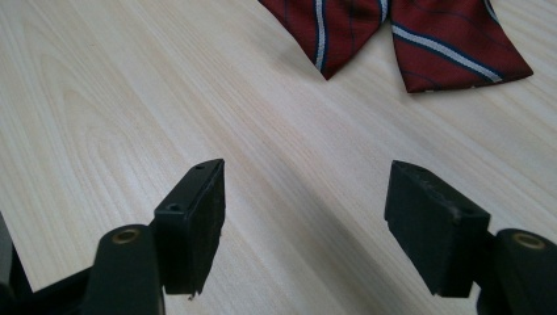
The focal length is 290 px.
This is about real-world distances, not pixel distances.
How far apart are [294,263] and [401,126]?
0.090 metres

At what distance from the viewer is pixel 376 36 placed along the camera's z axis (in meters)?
0.171

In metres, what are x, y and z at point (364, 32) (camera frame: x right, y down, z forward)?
(0.049, -0.072, 0.162)

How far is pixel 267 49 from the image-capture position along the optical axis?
180mm

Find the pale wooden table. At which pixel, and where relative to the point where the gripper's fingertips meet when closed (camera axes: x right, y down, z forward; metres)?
(132, 99), offset (-0.103, -0.044, 0.071)

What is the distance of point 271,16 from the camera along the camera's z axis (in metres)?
0.187

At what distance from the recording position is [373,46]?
0.554 feet

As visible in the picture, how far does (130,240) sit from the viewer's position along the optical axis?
0.062m

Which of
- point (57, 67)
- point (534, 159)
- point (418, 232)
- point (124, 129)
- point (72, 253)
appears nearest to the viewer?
point (418, 232)

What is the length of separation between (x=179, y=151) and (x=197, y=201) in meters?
0.104

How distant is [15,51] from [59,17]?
0.135 ft

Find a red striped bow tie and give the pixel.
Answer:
(421, 33)

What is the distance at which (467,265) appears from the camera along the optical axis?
0.224ft

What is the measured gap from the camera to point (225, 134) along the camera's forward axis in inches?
6.54

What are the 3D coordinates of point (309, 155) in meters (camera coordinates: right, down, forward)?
(0.017, -0.001, 0.154)

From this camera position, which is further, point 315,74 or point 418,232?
point 315,74

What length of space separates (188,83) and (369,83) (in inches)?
4.36

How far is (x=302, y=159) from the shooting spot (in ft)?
0.506

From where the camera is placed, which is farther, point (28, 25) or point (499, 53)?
point (28, 25)
